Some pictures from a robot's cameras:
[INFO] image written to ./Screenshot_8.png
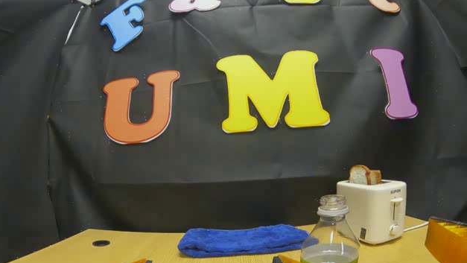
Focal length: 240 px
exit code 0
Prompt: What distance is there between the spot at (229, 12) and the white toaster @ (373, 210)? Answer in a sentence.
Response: The 3D distance between the spot at (229, 12) and the white toaster @ (373, 210) comes to 88.5 cm.

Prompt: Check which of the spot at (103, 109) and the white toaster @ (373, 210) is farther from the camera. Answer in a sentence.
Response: Checking the spot at (103, 109) against the white toaster @ (373, 210), the farther from the camera turns out to be the spot at (103, 109).

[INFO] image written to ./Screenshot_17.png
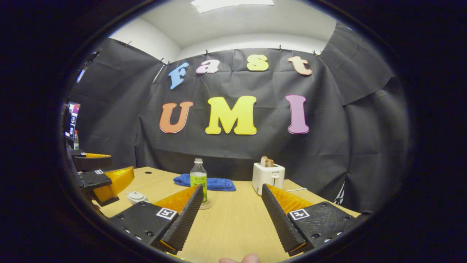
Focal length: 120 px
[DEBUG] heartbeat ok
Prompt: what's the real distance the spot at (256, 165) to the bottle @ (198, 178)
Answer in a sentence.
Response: Taking depth into account, the spot at (256, 165) and the bottle @ (198, 178) are 34.7 cm apart.

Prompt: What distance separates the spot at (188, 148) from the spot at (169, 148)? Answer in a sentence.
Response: The 3D distance between the spot at (188, 148) and the spot at (169, 148) comes to 19.3 cm.

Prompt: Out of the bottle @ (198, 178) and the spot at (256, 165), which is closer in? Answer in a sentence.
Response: Weighing the bottle @ (198, 178) against the spot at (256, 165) for camera distance, the nearer is the bottle @ (198, 178).

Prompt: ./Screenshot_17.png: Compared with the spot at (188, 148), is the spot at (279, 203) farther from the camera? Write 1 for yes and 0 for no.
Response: 0

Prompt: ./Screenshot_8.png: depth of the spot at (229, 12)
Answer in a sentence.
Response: The spot at (229, 12) lies at roughly 83.7 cm from the camera.

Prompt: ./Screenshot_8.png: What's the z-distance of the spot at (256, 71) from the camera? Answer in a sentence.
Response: Looking through the camera, the spot at (256, 71) is about 75.5 cm away.

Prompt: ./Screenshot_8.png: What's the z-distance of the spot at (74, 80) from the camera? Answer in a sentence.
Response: In camera coordinates, the spot at (74, 80) has a depth of 81.5 cm.

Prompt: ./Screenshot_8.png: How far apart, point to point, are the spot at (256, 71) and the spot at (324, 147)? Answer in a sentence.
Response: The direct distance between the spot at (256, 71) and the spot at (324, 147) works out to 34.3 cm.

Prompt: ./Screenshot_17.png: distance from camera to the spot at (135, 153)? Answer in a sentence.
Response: The camera's distance to the spot at (135, 153) comes out to 87.2 cm.

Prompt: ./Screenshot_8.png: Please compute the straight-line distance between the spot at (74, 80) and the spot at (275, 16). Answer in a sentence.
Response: The spot at (74, 80) and the spot at (275, 16) sit about 84.2 cm from each other.

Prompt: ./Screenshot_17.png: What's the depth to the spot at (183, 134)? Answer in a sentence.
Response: From where the picture was taken, the spot at (183, 134) is about 84.0 cm away.

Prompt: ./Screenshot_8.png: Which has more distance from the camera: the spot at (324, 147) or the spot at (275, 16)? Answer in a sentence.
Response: For the spot at (275, 16) versus the spot at (324, 147), the deeper object is the spot at (275, 16).

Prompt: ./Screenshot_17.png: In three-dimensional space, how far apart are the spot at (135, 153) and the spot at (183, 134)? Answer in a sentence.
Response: The 3D distance between the spot at (135, 153) and the spot at (183, 134) comes to 68.1 cm.

